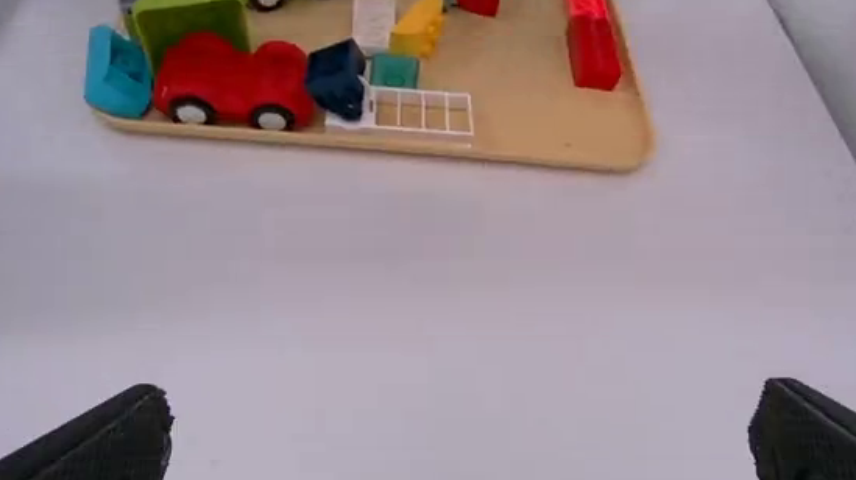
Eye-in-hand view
To line the paler yellow block at (417, 33) up vertically with the red car in the picture, must the paler yellow block at (417, 33) slide to the left? yes
When the gripper slides sideways to push the red car, which side of the gripper trails, left or right, from the camera's view? right
